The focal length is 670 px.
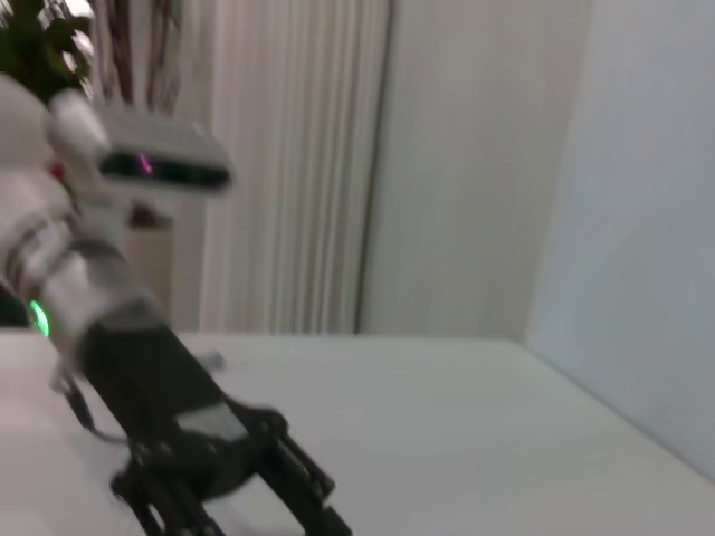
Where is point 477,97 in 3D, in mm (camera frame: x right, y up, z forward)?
(232, 354, 1398)

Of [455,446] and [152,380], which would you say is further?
[455,446]

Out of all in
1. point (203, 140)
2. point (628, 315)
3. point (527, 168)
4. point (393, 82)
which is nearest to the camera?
point (203, 140)

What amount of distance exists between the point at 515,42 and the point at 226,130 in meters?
0.785

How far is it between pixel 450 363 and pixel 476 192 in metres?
0.725

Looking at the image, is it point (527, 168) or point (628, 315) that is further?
point (527, 168)

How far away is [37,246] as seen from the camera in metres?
0.382

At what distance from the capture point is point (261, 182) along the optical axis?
1.852 m

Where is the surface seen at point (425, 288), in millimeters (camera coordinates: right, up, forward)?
(146, -46, 1642)

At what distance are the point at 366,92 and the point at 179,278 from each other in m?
0.746

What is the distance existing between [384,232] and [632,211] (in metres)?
1.328

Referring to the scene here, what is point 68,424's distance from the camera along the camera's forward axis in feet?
1.647

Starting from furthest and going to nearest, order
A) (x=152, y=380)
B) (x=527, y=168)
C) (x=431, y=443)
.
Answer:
(x=527, y=168), (x=431, y=443), (x=152, y=380)

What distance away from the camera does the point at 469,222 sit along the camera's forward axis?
1.407 m

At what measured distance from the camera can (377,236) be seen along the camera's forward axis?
2022mm

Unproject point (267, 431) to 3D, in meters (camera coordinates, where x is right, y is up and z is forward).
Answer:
(-0.048, -0.081, 0.338)

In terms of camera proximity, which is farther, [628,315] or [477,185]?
[477,185]

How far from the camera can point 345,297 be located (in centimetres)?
212.9

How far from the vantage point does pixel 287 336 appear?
29.12 inches

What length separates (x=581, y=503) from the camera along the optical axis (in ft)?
1.570

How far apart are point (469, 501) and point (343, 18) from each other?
154.0 cm

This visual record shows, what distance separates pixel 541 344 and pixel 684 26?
1.174 ft

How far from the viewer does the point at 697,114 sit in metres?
0.570
